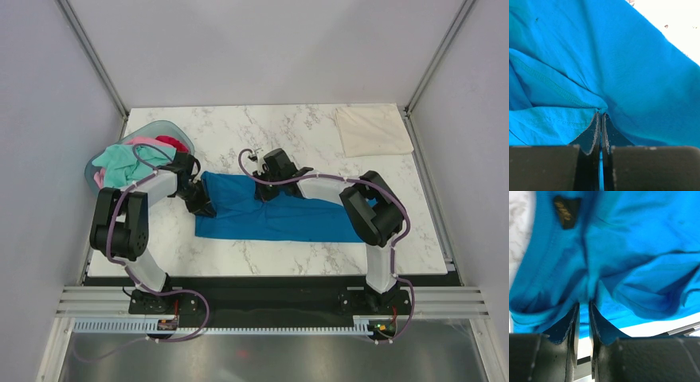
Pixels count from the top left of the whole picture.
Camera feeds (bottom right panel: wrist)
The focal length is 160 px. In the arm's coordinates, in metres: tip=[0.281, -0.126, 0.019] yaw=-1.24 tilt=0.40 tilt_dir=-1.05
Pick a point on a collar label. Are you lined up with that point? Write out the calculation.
Collar label: pixel (566, 212)
Spot straight below the gripper: (582, 304)
Gap right in the image ≈ -0.009 m
Gap up in the image ≈ 0.088 m
Image right, in the arm's axes = (cos(yaw), sin(yaw)) = (cos(-1.24), sin(-1.24)) = (0.325, -0.946)
Image up, in the arm's axes = (-sin(yaw), cos(yaw)) = (0.946, 0.325)
Move = gap right × image right + gap up × image up = -0.009 × (0.325, -0.946) + 0.088 × (0.946, 0.325) = (0.080, 0.037) m
Goal = tip + move = (0.281, -0.126) + (0.080, 0.037) = (0.361, -0.089) m
Length of the move = √(0.080² + 0.037²) = 0.088 m
Lined up (within 0.02 m)? 0.088 ≥ 0.02, so no
